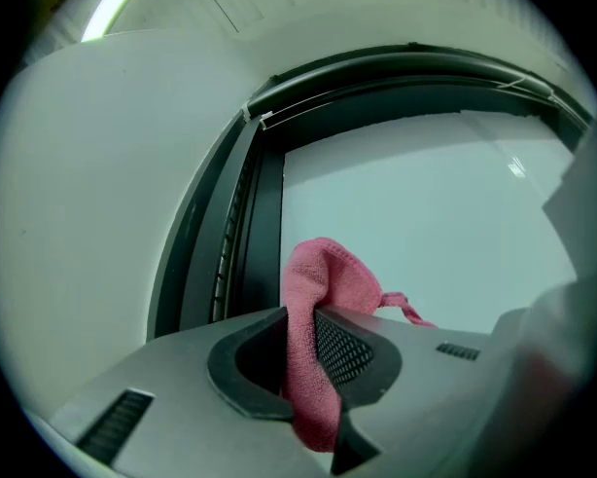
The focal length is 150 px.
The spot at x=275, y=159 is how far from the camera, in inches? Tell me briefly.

The estimated depth of the spot at x=275, y=159 from the camera is 8.7 inches.

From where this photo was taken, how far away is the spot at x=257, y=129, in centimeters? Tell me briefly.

The spot at x=257, y=129 appears at a camera distance of 16.9 centimeters.

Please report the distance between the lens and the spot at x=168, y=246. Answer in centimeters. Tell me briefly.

The spot at x=168, y=246 sits 10.3 centimeters from the camera.

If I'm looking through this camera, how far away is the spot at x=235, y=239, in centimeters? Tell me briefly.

The range from the camera to the spot at x=235, y=239 is 11.4 centimeters.

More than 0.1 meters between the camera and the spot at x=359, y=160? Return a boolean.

true

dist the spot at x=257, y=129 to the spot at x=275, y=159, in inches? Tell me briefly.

The distance separating the spot at x=257, y=129 and the spot at x=275, y=159 is roughly 2.3 inches.

